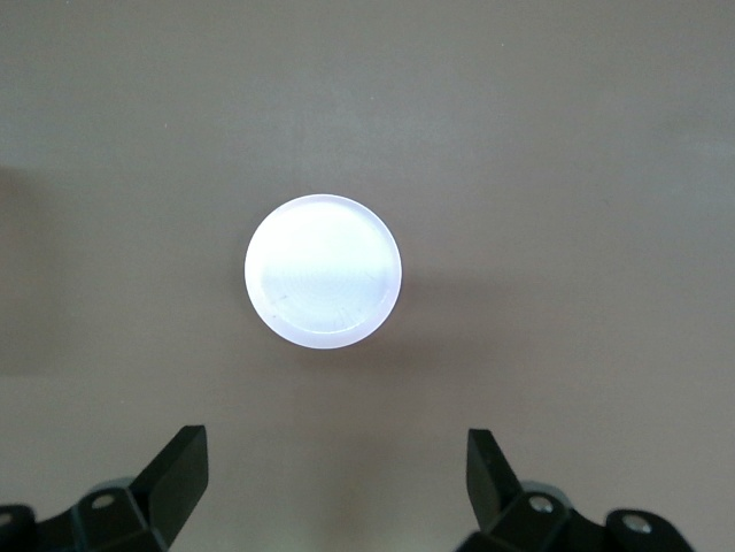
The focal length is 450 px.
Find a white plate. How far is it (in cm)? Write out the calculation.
Position in the image: (323, 259)
Endpoints: (245, 271), (401, 271)
Apparent span = 401 - 245 = 156 px
True span: about 18.4 cm
Depth = focal length * true span / apparent span = 450 * 18.4 / 156 = 53.1 cm
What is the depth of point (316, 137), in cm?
51.3
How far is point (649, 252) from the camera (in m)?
0.54
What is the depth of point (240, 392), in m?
0.56
